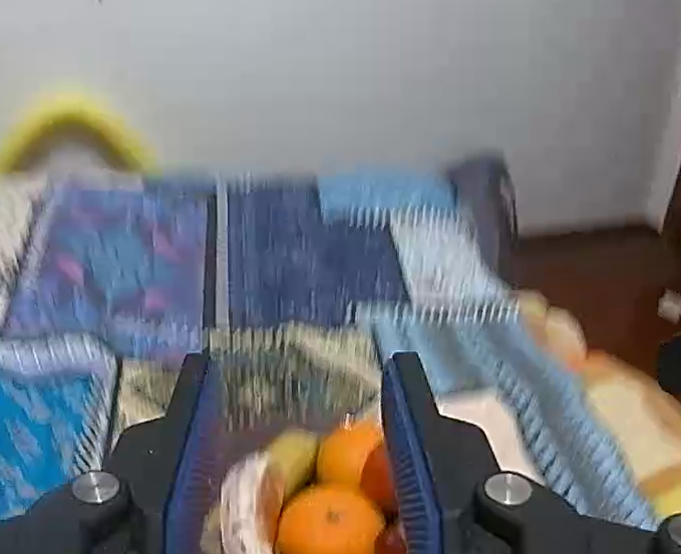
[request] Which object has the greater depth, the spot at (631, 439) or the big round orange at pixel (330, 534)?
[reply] The spot at (631, 439).
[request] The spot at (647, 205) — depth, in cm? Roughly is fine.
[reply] That's 229 centimetres.
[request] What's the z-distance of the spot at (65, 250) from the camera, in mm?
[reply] The spot at (65, 250) sits about 578 millimetres away.
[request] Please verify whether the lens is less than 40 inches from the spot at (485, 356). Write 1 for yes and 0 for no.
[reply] 1
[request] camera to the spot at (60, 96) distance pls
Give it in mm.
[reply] Somewhere near 1263 millimetres.
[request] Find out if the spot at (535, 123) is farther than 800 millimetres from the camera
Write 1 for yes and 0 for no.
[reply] 1
